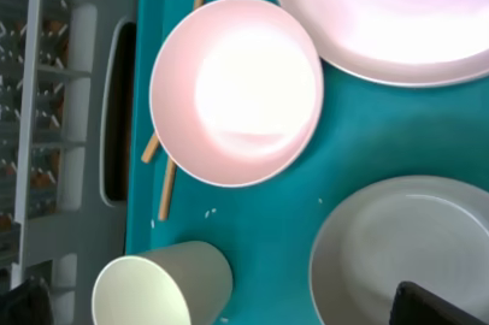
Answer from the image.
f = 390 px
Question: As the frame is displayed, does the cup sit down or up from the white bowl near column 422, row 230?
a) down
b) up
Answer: a)

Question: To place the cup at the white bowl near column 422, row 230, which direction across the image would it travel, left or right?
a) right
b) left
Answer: a)

